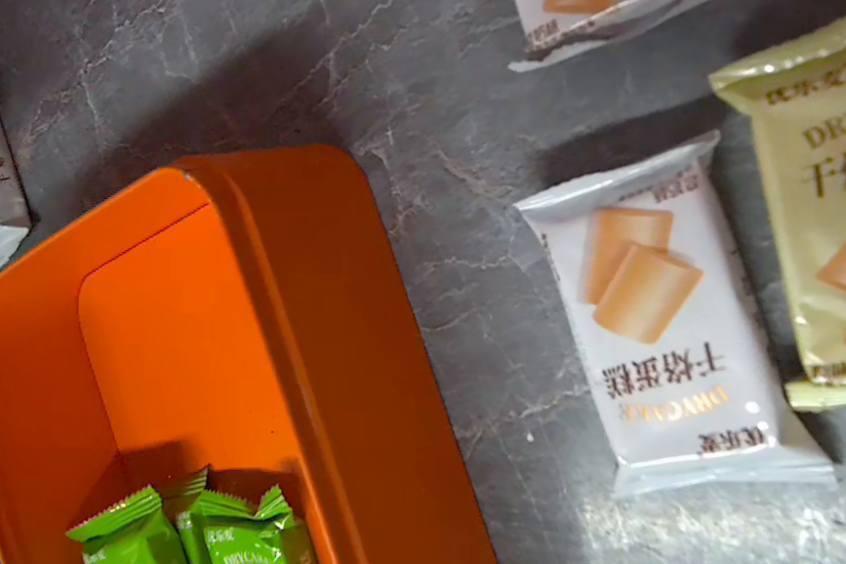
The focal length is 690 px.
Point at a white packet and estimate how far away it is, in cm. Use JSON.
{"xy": [633, 229], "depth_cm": 17.1}
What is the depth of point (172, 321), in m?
0.290
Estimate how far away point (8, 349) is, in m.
0.296
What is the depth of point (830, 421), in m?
0.168
